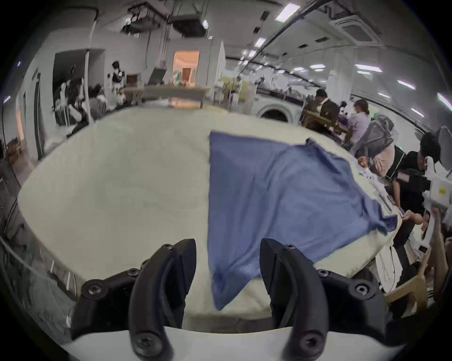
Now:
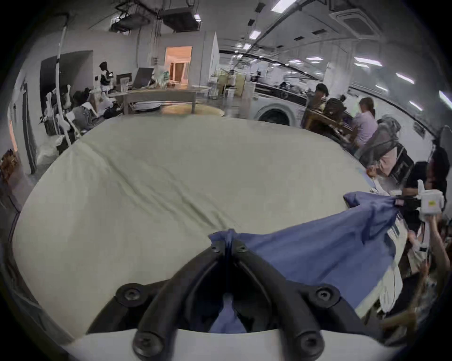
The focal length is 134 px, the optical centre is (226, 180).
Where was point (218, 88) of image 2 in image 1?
[223, 92]
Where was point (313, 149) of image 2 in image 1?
[306, 139]
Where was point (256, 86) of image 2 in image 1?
[257, 89]
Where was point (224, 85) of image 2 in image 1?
[229, 90]
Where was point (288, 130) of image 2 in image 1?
[284, 125]
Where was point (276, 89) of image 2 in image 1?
[276, 92]
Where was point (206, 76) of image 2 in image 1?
[212, 80]
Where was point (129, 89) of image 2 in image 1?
[144, 84]
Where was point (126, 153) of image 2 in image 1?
[148, 126]
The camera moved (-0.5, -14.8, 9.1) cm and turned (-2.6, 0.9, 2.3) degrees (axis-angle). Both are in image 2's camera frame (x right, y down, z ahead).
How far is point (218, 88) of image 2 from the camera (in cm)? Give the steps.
Same point in image 1: (223, 92)
Lens distortion: too large to triangulate
Estimated depth: about 513.0 cm
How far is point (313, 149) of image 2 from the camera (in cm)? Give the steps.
Same point in image 1: (306, 139)
Lens distortion: too large to triangulate
Estimated depth: about 66.4 cm
